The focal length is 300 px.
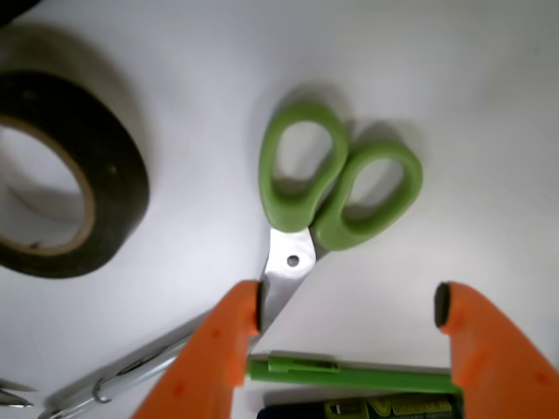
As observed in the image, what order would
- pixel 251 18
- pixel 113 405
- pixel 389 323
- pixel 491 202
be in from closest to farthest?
1. pixel 251 18
2. pixel 491 202
3. pixel 389 323
4. pixel 113 405

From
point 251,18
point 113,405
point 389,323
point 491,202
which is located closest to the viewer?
point 251,18

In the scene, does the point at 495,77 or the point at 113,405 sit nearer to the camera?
the point at 495,77

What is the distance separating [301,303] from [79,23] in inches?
4.75

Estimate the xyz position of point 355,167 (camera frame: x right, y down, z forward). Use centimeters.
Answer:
(2.1, -1.5, 9.2)

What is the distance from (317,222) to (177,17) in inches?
2.85

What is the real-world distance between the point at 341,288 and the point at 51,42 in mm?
127

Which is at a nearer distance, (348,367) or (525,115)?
(525,115)

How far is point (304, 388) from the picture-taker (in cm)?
15.5

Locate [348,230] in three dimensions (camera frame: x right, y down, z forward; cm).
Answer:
(2.1, 0.5, 10.3)

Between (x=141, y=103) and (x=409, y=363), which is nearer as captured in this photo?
(x=141, y=103)

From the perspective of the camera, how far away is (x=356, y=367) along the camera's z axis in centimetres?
14.9

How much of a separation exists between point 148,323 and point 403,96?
0.137 metres

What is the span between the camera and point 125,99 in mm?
90

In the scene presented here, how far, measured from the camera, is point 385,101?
0.090 m

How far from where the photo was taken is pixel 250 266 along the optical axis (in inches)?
4.69

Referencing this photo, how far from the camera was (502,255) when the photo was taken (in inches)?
4.58

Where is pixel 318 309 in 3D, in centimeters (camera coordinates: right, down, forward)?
(1.3, 4.1, 13.0)

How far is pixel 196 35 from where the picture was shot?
82mm

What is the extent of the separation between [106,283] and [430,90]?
14.0cm

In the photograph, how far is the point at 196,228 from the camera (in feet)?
0.366

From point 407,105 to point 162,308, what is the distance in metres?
0.124

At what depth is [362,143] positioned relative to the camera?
9.6cm
